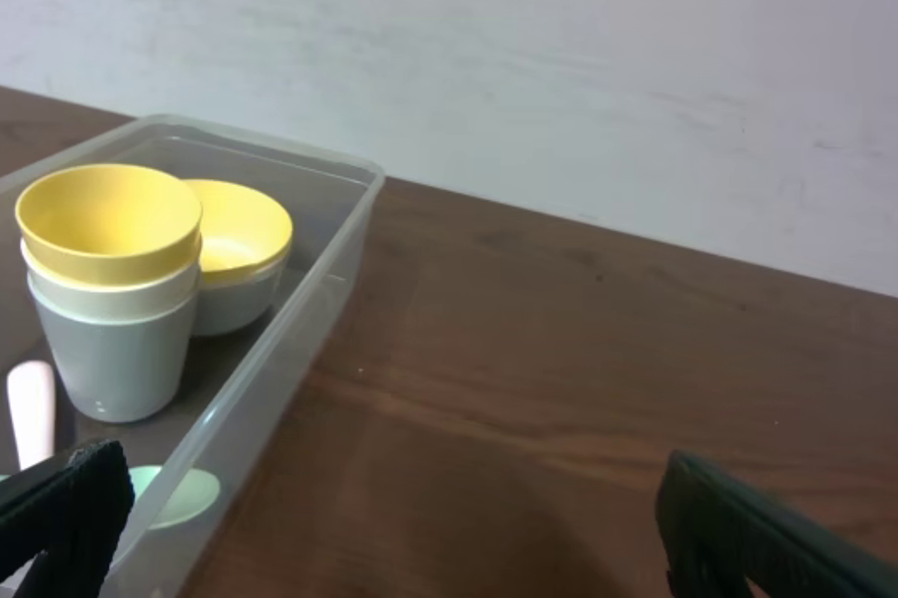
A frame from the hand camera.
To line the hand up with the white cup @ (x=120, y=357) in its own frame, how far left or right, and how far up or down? left 4.9 inches; down 2.6 inches
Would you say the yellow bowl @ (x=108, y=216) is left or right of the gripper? left
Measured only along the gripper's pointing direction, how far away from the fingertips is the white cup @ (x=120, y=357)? 5.8 inches
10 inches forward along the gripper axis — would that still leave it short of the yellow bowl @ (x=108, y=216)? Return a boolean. false
